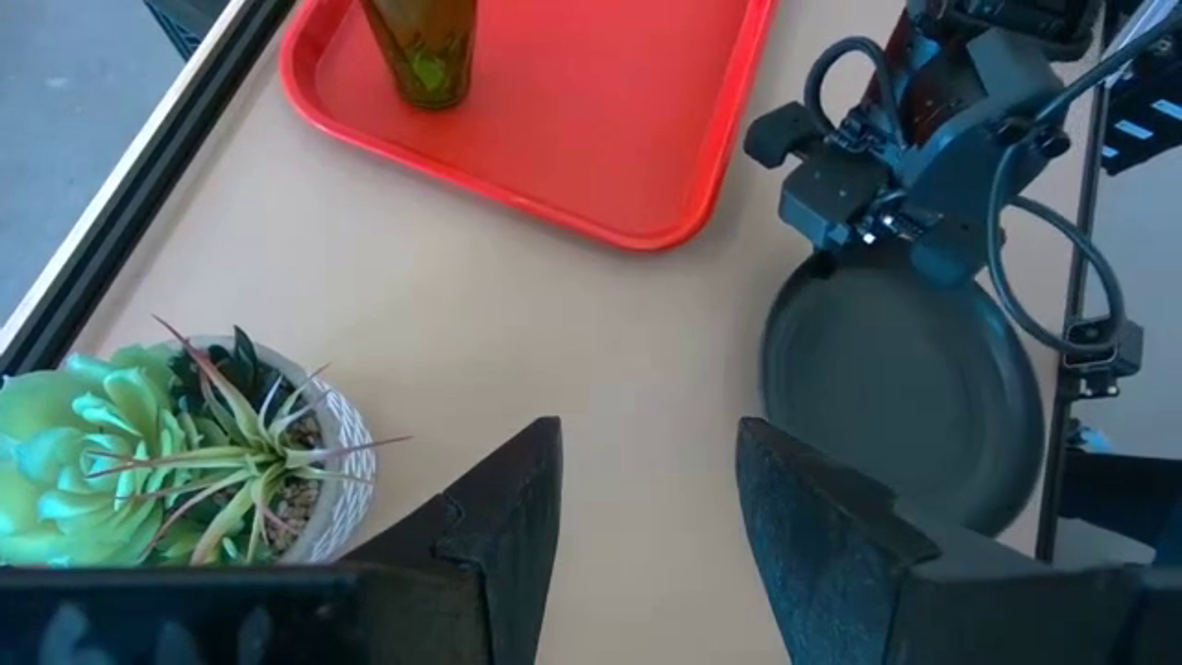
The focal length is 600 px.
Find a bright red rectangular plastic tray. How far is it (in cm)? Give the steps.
Location: (588, 130)
Edges: (320, 125), (735, 125)
Apparent span = 735 - 320 = 415 px
Physical span ~ 32.8 cm
Depth = focal length * physical span / apparent span = 600 * 32.8 / 415 = 47.4 cm
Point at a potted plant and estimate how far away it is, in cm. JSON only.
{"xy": [244, 479], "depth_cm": 25.7}
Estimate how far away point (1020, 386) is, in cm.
49.0
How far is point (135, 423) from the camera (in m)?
0.253
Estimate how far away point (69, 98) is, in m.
1.280
